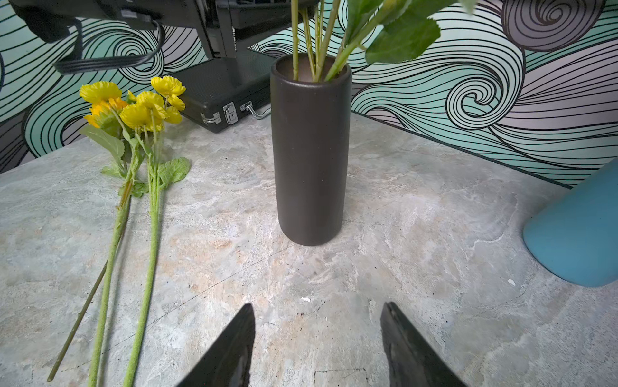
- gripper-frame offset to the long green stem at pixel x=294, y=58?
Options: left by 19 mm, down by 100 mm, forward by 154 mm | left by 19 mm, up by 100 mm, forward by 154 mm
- left by 19 mm, up by 100 mm, forward by 154 mm
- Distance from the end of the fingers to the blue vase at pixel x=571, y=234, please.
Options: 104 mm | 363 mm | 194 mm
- 363 mm
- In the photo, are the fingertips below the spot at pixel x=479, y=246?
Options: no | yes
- yes
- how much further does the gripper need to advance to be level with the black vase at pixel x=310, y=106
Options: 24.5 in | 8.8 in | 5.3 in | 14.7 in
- 5.3 in
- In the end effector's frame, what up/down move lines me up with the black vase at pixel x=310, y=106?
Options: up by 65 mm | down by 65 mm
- up by 65 mm
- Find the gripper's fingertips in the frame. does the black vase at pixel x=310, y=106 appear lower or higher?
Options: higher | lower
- higher
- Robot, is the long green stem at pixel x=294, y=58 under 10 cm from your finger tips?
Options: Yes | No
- No
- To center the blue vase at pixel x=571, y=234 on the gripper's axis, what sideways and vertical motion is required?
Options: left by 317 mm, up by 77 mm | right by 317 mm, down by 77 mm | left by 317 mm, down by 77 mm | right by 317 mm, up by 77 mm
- right by 317 mm, down by 77 mm
